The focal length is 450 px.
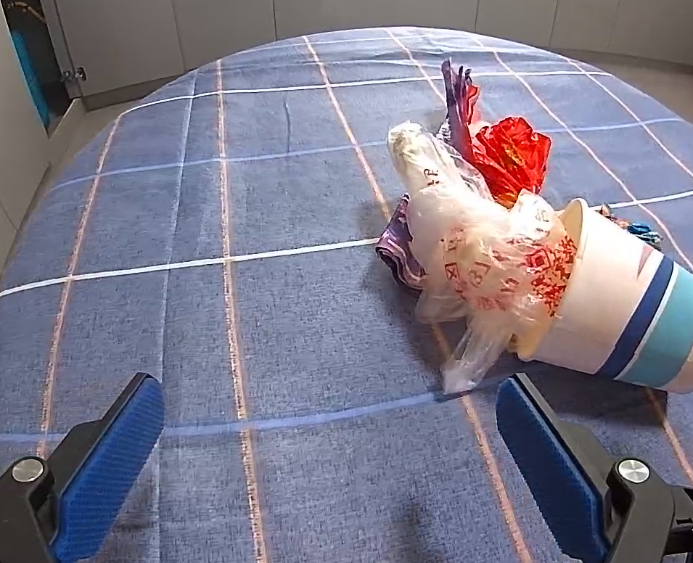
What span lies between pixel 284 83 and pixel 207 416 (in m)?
0.285

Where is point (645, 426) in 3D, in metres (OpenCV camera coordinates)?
(0.135, 0.067, 0.162)

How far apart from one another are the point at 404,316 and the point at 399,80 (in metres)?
0.243

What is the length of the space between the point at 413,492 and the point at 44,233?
0.248 m

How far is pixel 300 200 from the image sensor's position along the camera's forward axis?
0.841 feet

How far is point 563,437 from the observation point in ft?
0.273

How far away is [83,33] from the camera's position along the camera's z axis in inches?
50.74

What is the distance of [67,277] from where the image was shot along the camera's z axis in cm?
20.8

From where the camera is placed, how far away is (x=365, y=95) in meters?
0.340

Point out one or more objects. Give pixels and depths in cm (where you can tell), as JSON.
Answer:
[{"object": "bench", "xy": [199, 186], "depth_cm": 26.1}, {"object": "clear plastic bag", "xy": [482, 259]}]

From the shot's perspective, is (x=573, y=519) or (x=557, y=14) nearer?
(x=573, y=519)

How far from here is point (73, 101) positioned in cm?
144.8

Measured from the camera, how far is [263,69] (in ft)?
1.180

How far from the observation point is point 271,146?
29.2cm

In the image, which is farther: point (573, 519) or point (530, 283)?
point (530, 283)

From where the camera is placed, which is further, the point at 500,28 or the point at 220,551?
the point at 500,28

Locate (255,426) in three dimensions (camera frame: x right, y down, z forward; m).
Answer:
(-0.035, 0.057, 0.166)

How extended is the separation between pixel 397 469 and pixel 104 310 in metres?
0.153
